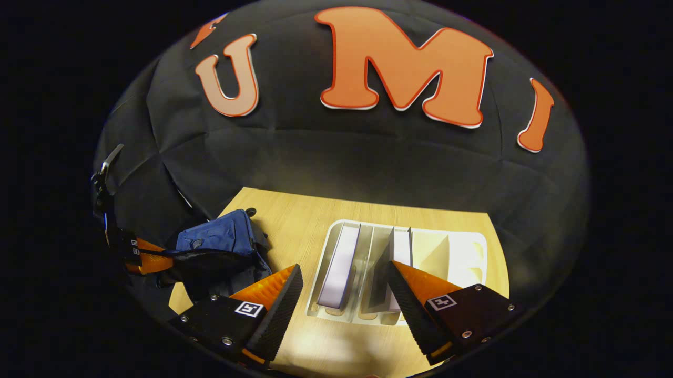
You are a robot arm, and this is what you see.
**Question:** the depth at the white bookshelf at pixel <463, 258>?
A. 0.40m
B. 0.64m
C. 0.15m
D. 0.25m
**Answer:** D. 0.25m

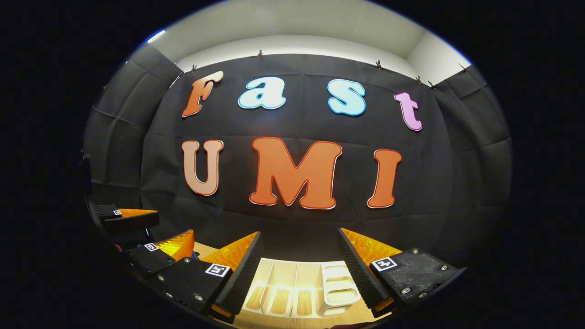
**Question:** the depth at the point at <306, 241>?
A. 0.61m
B. 0.26m
C. 0.40m
D. 0.17m
**Answer:** A. 0.61m

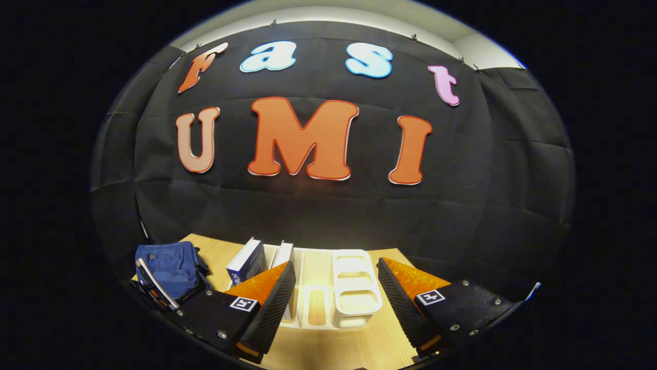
**Question:** the depth at the point at <328, 237>?
A. 0.67m
B. 1.30m
**Answer:** A. 0.67m

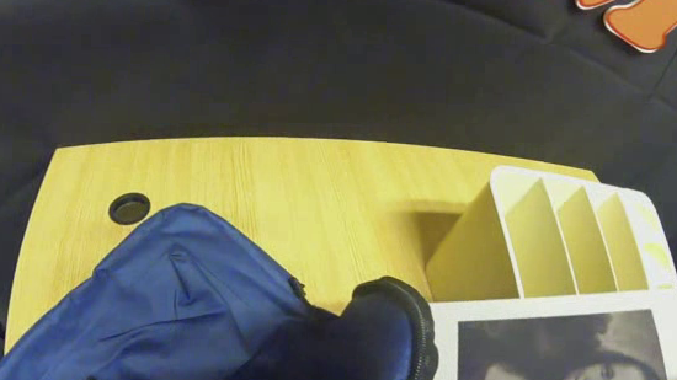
**Question:** the depth at the cream bookshelf at pixel <552, 240>?
A. 0.23m
B. 0.40m
C. 1.17m
D. 0.68m
**Answer:** B. 0.40m

